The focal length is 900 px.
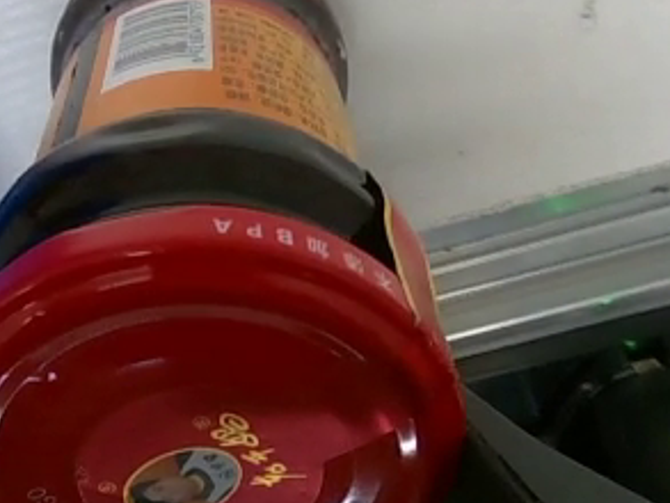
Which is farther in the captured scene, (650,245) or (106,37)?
(650,245)

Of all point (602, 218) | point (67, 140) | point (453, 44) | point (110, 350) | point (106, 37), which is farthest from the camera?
point (602, 218)

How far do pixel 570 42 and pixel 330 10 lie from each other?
0.061 meters

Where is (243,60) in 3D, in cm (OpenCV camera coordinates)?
(-1.5, -3.1, 14.8)

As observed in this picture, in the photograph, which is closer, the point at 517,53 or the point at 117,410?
the point at 117,410

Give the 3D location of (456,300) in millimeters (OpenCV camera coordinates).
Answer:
(36, 15, 276)

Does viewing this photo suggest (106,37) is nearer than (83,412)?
No

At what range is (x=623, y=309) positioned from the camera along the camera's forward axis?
28.1 centimetres

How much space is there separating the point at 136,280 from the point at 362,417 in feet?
0.105

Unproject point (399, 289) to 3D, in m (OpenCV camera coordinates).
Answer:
(0.007, 0.004, 0.106)

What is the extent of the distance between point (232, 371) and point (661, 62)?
0.581 ft

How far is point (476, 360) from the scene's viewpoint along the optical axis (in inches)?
11.11

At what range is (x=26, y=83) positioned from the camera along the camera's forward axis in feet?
0.710

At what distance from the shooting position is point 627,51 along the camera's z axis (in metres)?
0.234

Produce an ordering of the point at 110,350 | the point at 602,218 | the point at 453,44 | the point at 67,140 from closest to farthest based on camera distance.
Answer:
the point at 110,350 < the point at 67,140 < the point at 453,44 < the point at 602,218

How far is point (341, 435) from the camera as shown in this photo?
0.351 feet

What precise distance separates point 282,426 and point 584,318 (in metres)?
0.193

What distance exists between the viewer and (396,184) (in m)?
0.247

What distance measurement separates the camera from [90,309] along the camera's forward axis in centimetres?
9.3

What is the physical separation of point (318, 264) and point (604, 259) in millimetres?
198

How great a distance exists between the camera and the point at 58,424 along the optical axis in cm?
10.0

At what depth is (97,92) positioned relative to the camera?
143mm

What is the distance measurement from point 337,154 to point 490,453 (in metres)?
0.046
